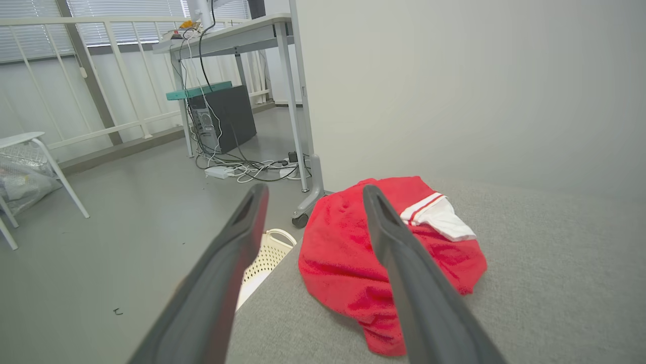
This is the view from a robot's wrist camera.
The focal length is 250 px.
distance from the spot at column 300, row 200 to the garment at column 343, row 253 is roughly 888 millimeters
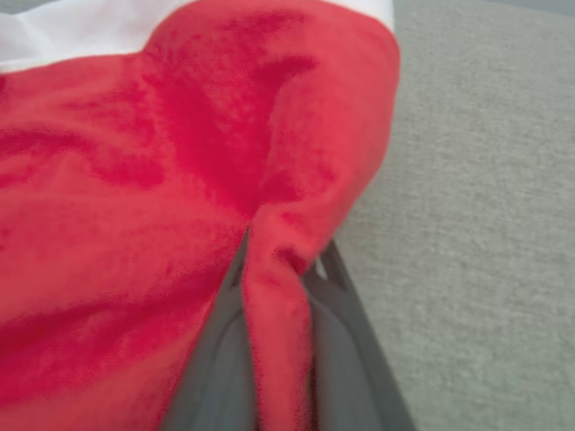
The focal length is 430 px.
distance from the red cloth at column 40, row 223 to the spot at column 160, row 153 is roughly 43 millimeters
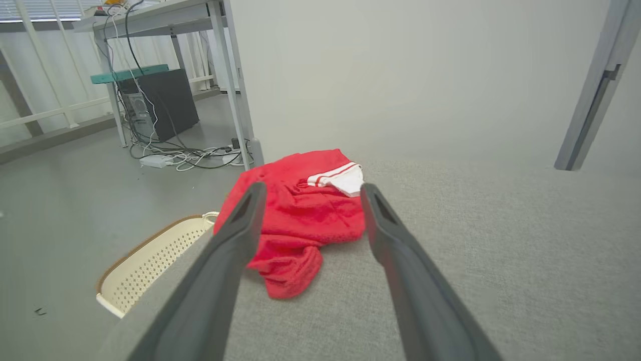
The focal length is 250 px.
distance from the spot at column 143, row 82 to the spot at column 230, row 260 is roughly 1918 millimeters
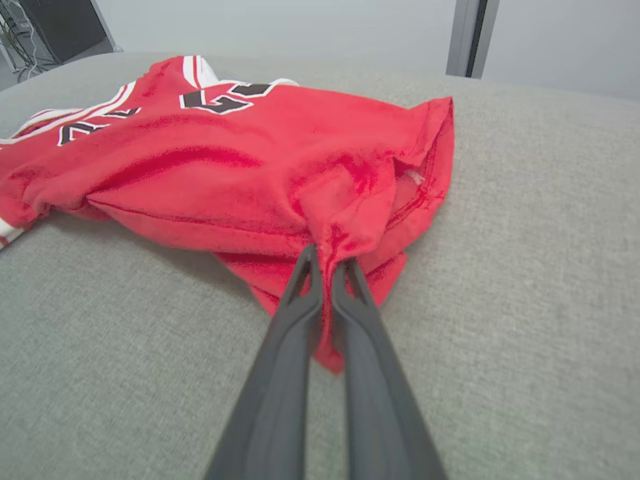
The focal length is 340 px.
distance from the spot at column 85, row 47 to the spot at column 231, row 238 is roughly 2272 millimeters
